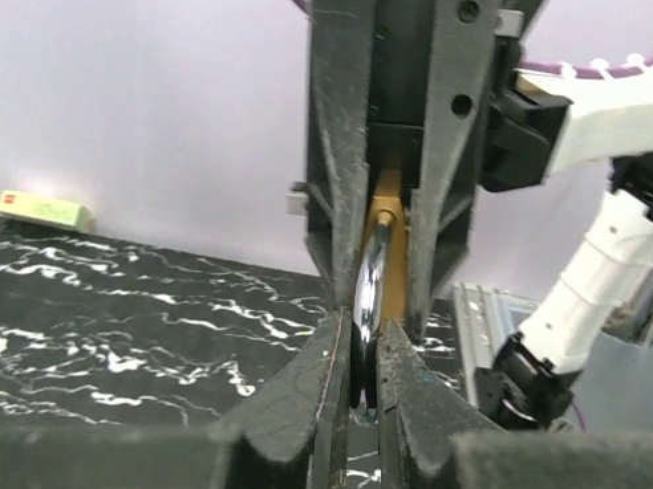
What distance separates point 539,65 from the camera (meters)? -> 0.384 meters
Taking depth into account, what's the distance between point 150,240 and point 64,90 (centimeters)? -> 23.9 centimeters
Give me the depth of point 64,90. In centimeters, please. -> 80.6 centimeters
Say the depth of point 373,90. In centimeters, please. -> 21.8 centimeters
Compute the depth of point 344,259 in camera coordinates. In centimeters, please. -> 17.5 centimeters
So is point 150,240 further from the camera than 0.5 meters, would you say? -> yes
